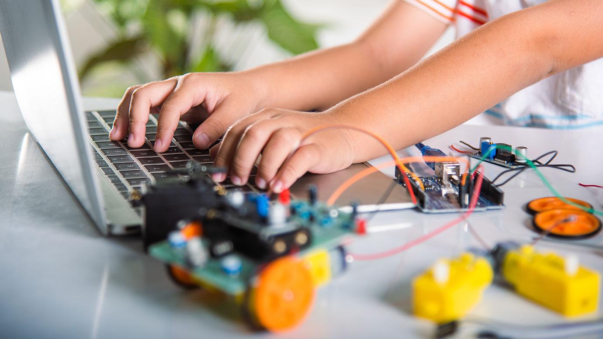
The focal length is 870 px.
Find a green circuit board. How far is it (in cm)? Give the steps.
Position in the image: (237, 283)
Edge pixels: (152, 256), (353, 220)
Apparent span = √((353 - 152)² + (256 - 220)²) = 204 px
Physical span ≈ 10.9 cm
Depth = focal length · physical span / apparent span = 870 · 10.9 / 204 = 46.5 cm
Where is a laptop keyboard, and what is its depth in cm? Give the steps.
Position in the image: (144, 157)
Edge pixels: (91, 145), (254, 174)
Apparent span = √((254 - 91)² + (174 - 145)²) = 166 px
Physical span ≈ 13.4 cm
Depth = focal length · physical span / apparent span = 870 · 13.4 / 166 = 70.2 cm
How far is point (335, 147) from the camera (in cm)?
64.3
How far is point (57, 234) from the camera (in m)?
0.57
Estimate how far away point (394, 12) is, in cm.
99.2
